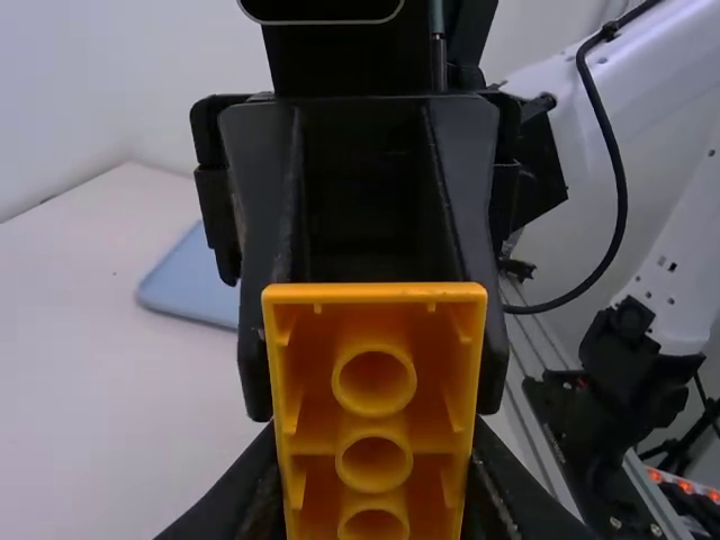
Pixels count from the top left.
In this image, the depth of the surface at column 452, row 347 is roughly 69 mm.
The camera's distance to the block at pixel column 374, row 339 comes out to 66 mm.
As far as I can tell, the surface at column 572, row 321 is 912 mm from the camera.
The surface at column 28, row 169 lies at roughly 599 mm from the camera.
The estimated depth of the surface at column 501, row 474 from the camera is 64 mm.
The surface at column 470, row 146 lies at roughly 105 mm from the camera.
